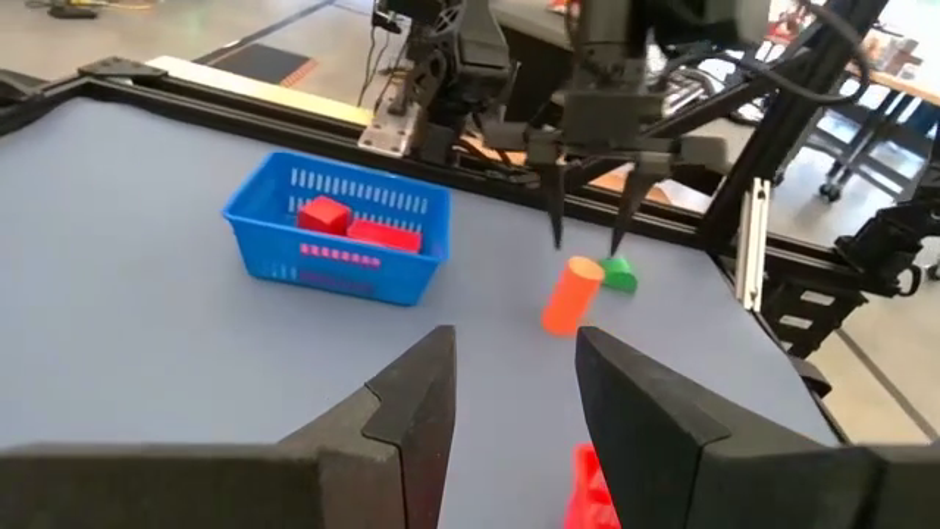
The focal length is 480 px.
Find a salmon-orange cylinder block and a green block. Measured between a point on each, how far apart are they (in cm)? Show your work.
Salmon-orange cylinder block: at (582, 274), depth: about 36.3 cm
Green block: at (622, 281), depth: about 47.1 cm
Difference in the image plane: about 6.5 cm
Depth difference = 47.1 - 36.3 = 10.8 cm
Straight-line distance = sqrt(difference in the image plane^2 + depth difference^2) = sqrt(6.5^2 + 10.8^2) = 12.6 cm
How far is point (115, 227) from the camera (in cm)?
35.7
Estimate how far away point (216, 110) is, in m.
0.516
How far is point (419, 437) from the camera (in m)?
0.067
